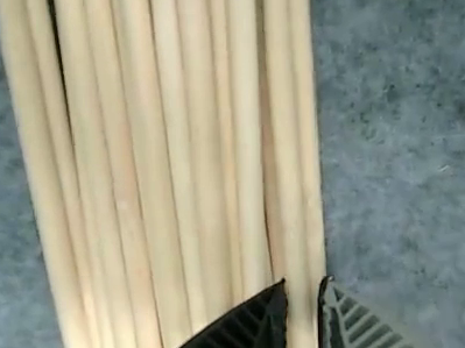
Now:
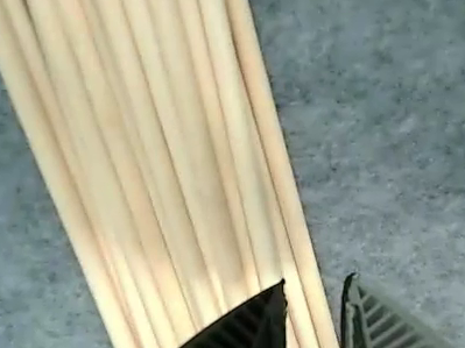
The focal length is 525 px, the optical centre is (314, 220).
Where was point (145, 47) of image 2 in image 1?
[182, 210]
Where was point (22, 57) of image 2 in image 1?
[58, 200]
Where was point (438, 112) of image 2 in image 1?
[455, 298]
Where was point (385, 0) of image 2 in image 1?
[417, 193]
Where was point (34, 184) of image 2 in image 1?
[40, 313]
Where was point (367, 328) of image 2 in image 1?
on the gripper
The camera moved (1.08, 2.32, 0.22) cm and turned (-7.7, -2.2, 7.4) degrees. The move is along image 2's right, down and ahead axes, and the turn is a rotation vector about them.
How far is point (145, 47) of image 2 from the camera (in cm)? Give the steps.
Same point in image 1: (182, 210)
Lens distortion: small
Corrected for the turn = (182, 210) rotated by (7.7, 2.2, -7.4) degrees = (197, 155)
Shift in y = 155 − 47 = 108 px
Pixels from centre = 155 − 220 = -65 px
Depth = (focal length × move down − pixels from centre × move ahead) ÷ shift = (525 × 2.32 − (-65) × 0.22) ÷ 108 = (1218 − (-14.3)) ÷ 108 = 1232.3 ÷ 108 = 11.4 cm
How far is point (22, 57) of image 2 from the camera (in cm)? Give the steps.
Same point in image 1: (58, 200)
Lens distortion: small
Corrected for the turn = (58, 200) rotated by (7.7, 2.2, -7.4) degrees = (75, 162)
Shift in y = 162 − 57 = 105 px
Pixels from centre = 162 − 220 = -58 px
Depth = (focal length × move down − pixels from centre × move ahead) ÷ shift = (525 × 2.32 − (-58) × 0.22) ÷ 105 = (1218 − (-12.76)) ÷ 105 = 1230.76 ÷ 105 = 11.7 cm
